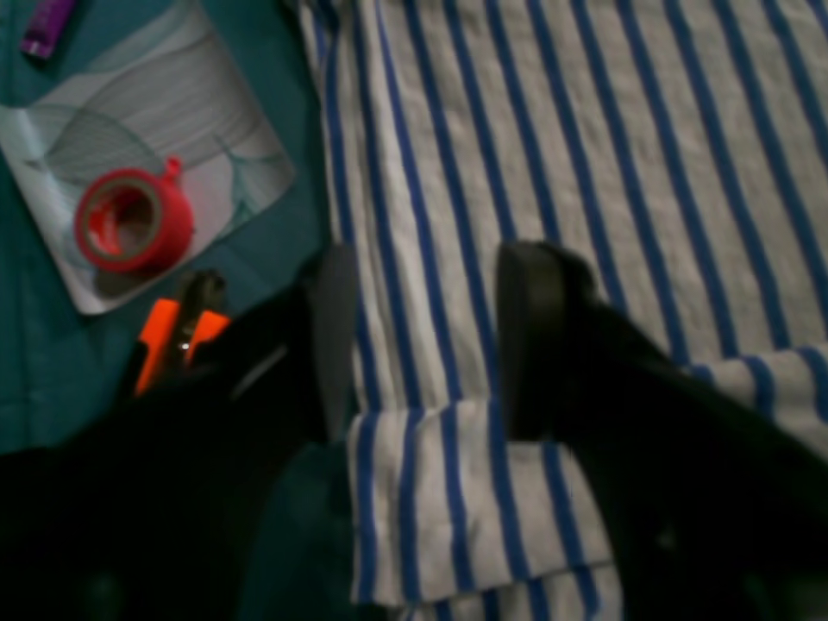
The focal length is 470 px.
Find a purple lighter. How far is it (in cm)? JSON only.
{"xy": [40, 44], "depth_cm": 23.5}
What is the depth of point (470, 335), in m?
0.186
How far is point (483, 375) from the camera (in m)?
0.184
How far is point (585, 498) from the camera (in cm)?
16.2
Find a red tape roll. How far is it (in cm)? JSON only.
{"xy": [132, 222], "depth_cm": 22.1}
